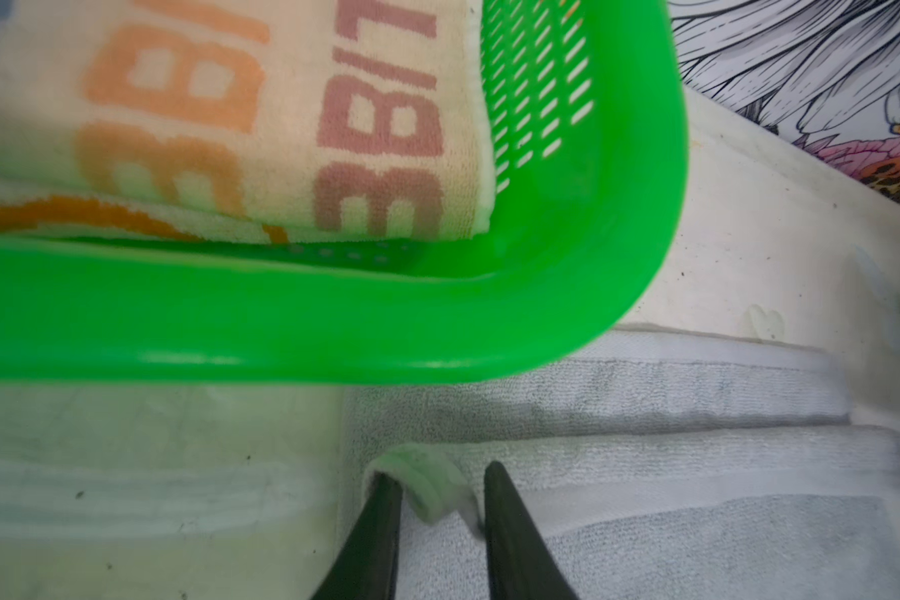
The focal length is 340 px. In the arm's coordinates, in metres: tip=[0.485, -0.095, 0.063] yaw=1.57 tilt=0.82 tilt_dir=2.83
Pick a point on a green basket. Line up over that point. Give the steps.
Green basket: pixel (339, 325)
Going straight down, the gripper lands at: (406, 463)
Error right in the image ~ -0.032 m
Error up in the image ~ 0.030 m
Image right, in the arm's axes = (cos(yaw), sin(yaw)) = (cos(1.57), sin(1.57)) = (0.001, 1.000)
Image up, in the arm's axes = (-sin(yaw), cos(yaw)) = (-1.000, 0.001)
Move = error right * image right + error up * image up = -0.032 * (0.001, 1.000) + 0.030 * (-1.000, 0.001) = (-0.030, -0.032) m
Goal = tip + move = (0.485, -0.095) + (-0.030, -0.032) = (0.455, -0.127) m
Length of the move = sqrt((-0.030)**2 + (-0.032)**2) = 0.044 m
Lined up before moving (within 0.02 m)? 0.044 >= 0.02, so no
